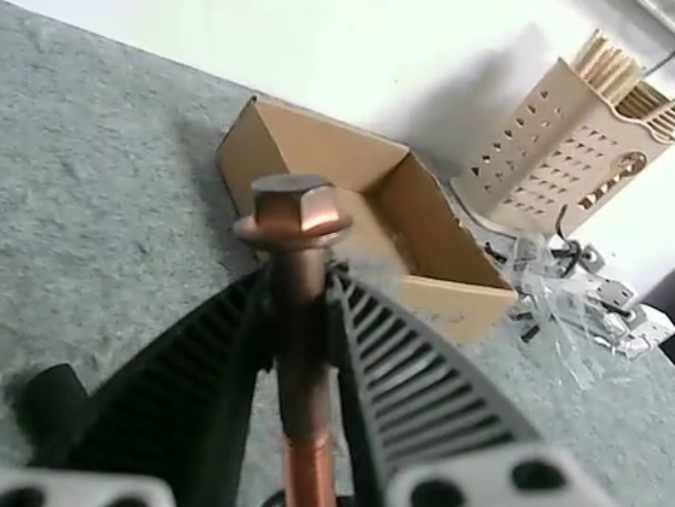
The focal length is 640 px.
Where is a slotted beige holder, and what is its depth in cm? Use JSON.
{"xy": [592, 125], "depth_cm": 62.0}
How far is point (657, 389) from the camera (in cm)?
54.0
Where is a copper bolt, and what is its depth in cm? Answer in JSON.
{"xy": [298, 220], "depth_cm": 11.9}
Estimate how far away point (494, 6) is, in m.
0.620
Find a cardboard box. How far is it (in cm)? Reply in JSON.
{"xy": [409, 232], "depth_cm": 48.5}
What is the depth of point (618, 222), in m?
0.997
